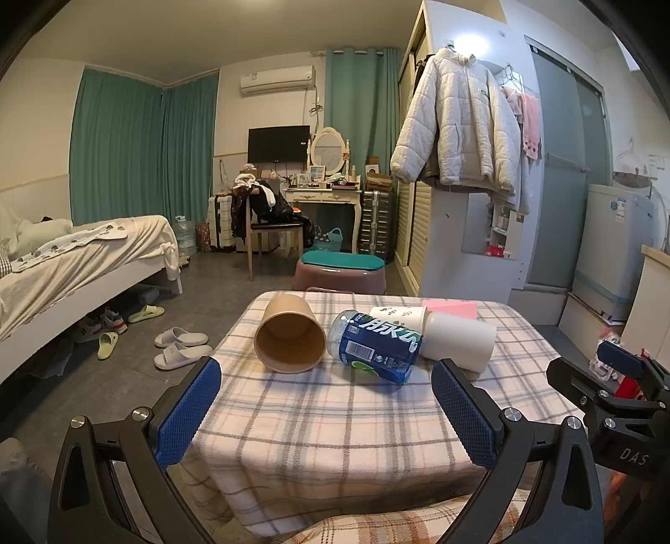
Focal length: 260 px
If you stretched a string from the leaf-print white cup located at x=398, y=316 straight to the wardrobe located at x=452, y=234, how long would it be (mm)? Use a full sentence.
The leaf-print white cup located at x=398, y=316 and the wardrobe located at x=452, y=234 sit about 1094 mm from each other.
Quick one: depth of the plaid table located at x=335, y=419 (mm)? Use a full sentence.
As far as I can tell, the plaid table located at x=335, y=419 is 251 mm from the camera.
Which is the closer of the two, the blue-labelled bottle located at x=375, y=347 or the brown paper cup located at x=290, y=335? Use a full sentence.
Of the two, the blue-labelled bottle located at x=375, y=347 and the brown paper cup located at x=290, y=335, the one nearest the camera is the blue-labelled bottle.
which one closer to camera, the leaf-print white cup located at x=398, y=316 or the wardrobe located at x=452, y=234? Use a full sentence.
In this photo, of the leaf-print white cup located at x=398, y=316 and the wardrobe located at x=452, y=234, the one closer to the camera is the leaf-print white cup.
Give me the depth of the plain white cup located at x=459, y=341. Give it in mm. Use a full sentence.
As far as I can tell, the plain white cup located at x=459, y=341 is 298 mm from the camera.
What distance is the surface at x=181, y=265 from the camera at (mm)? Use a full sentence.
As far as I can tell, the surface at x=181, y=265 is 2330 mm from the camera.
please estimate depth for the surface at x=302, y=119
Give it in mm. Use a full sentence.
The estimated depth of the surface at x=302, y=119 from the camera is 2462 mm.
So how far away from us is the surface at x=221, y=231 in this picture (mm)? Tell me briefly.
The depth at the surface at x=221, y=231 is 2686 mm.
